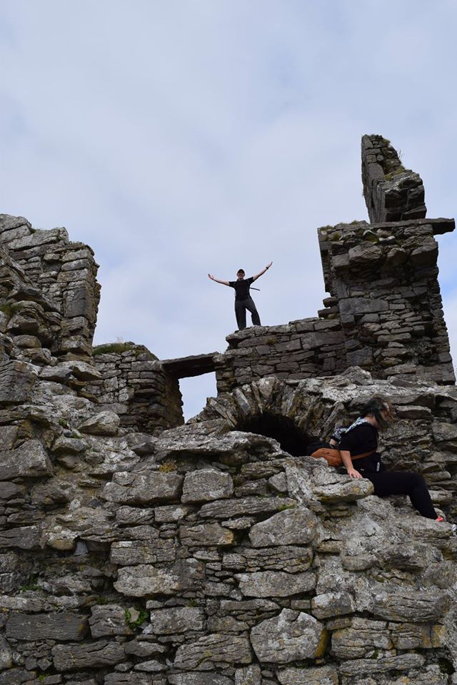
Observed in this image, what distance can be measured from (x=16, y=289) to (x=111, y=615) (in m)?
4.85

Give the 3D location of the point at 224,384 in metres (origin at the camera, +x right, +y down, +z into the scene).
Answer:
(-0.09, 0.94, 11.90)

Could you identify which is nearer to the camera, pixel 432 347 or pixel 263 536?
pixel 263 536

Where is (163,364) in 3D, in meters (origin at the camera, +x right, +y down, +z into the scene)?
(-1.62, 0.54, 13.05)

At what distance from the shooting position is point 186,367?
1318 centimetres

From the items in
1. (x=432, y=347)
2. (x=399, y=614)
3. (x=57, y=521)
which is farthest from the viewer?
(x=432, y=347)

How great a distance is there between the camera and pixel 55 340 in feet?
25.2

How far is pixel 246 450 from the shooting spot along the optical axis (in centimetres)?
474

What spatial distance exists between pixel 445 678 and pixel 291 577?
1182 millimetres

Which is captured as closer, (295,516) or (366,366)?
(295,516)

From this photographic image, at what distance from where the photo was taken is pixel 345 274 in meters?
10.3

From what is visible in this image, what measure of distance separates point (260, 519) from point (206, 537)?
1.49 ft

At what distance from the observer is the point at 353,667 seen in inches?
143

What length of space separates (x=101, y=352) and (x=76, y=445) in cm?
879

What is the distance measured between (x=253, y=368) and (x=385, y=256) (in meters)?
3.65

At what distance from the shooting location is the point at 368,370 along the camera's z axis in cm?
979

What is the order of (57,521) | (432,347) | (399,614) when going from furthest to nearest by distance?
(432,347) → (57,521) → (399,614)

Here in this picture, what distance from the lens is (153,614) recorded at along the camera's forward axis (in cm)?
409

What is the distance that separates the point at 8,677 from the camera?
407cm

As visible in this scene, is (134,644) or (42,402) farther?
(42,402)

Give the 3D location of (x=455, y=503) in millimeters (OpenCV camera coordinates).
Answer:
(2543, 1806, 5922)

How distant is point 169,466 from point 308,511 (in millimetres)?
1317

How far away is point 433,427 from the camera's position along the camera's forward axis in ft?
20.6
